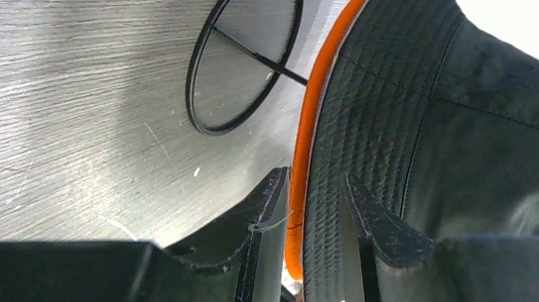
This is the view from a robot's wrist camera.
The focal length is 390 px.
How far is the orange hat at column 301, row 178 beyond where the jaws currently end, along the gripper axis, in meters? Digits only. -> 0.029
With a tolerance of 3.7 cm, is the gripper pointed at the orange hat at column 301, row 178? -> No
